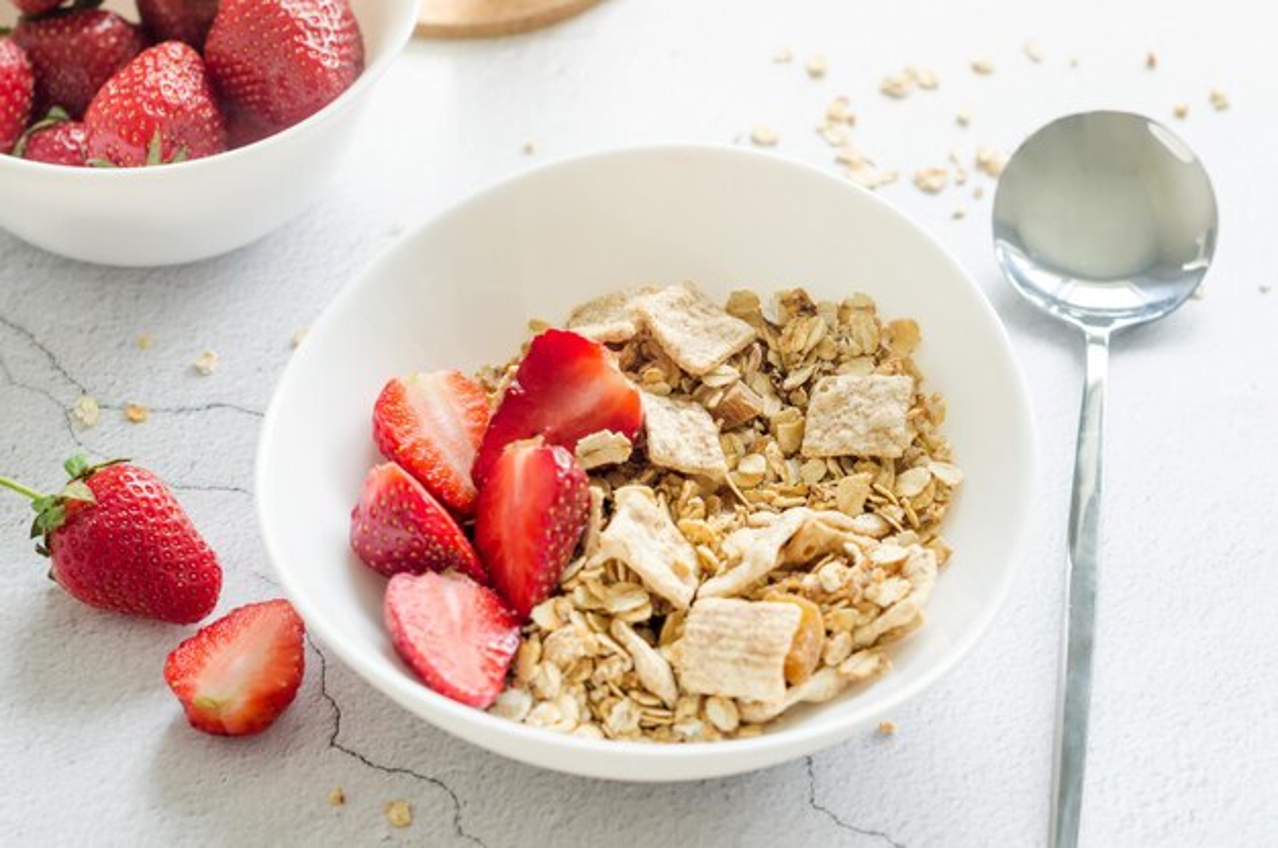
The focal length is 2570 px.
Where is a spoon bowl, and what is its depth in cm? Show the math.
Pixel: (1105, 219)
Endpoints: (995, 199), (1215, 242)
Size in pixels = √((1215 − 995)² + (242 − 199)²) = 224 px
Real size ≈ 5.4 cm
Distance = focal length × real size ÷ size in pixels = 2570 × 5.4 ÷ 224 = 62.0 cm
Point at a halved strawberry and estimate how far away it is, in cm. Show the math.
Pixel: (531, 520)
Endpoints: (517, 611), (544, 444)
Size in pixels = √((544 − 517)² + (611 − 444)²) = 169 px
Real size ≈ 3.4 cm
Distance = focal length × real size ÷ size in pixels = 2570 × 3.4 ÷ 169 = 51.7 cm
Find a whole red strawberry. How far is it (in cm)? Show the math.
Pixel: (156, 111)
Endpoints: (88, 146), (209, 86)
Size in pixels = √((209 − 88)² + (146 − 86)²) = 135 px
Real size ≈ 3.1 cm
Distance = focal length × real size ÷ size in pixels = 2570 × 3.1 ÷ 135 = 59.0 cm
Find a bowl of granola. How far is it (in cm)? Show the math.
Pixel: (650, 466)
Endpoints: (258, 497), (1029, 436)
Size in pixels = √((1029 − 258)² + (497 − 436)²) = 773 px
Real size ≈ 16.0 cm
Distance = focal length × real size ÷ size in pixels = 2570 × 16.0 ÷ 773 = 53.2 cm
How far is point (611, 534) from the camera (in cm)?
51.1
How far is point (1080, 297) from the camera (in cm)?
60.9
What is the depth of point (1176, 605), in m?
0.558
